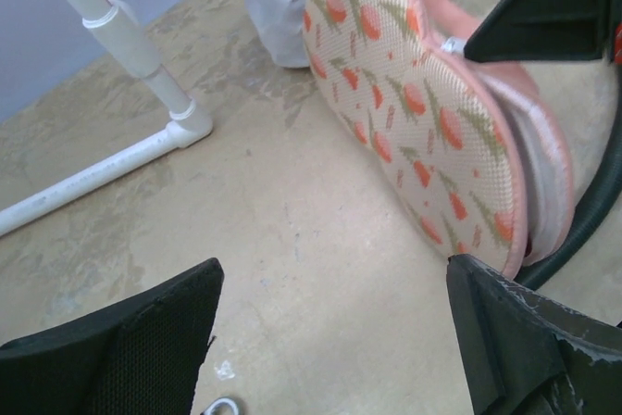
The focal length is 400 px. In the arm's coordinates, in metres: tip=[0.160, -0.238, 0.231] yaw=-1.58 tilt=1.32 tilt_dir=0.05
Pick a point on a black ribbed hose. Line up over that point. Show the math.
Black ribbed hose: pixel (610, 179)
Going straight down, the gripper lands at: (405, 342)
Offset right in the picture ≈ 0.185 m
Offset up in the picture ≈ 0.125 m
Picture right, in the arm's axes = (cos(yaw), sin(yaw)) = (cos(-1.58), sin(-1.58)) = (-0.009, -1.000)
Picture up, in the arm's axes = (-sin(yaw), cos(yaw)) = (1.000, -0.009)
Move = offset right × picture right + offset up × picture up = 0.185 × (-0.009, -1.000) + 0.125 × (1.000, -0.009) = (0.123, -0.186) m
Goal = tip + move = (0.160, -0.238) + (0.123, -0.186) = (0.283, -0.424) m
Length of the move = √(0.123² + (-0.186)²) = 0.223 m
Lined up before moving (within 0.02 m)? 0.223 ≥ 0.02, so no
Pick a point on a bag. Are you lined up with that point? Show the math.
Bag: pixel (454, 122)
Going straight down, the gripper lands at: (405, 342)
Offset right in the picture ≈ 0.053 m
Offset up in the picture ≈ 0.113 m
Picture right, in the arm's axes = (cos(yaw), sin(yaw)) = (cos(-1.58), sin(-1.58)) = (-0.009, -1.000)
Picture up, in the arm's axes = (-sin(yaw), cos(yaw)) = (1.000, -0.009)
Move = offset right × picture right + offset up × picture up = 0.053 × (-0.009, -1.000) + 0.113 × (1.000, -0.009) = (0.113, -0.054) m
Goal = tip + move = (0.160, -0.238) + (0.113, -0.054) = (0.273, -0.292) m
Length of the move = √(0.113² + (-0.054)²) = 0.125 m
Lined up (within 0.02 m)? 0.125 ≥ 0.02, so no
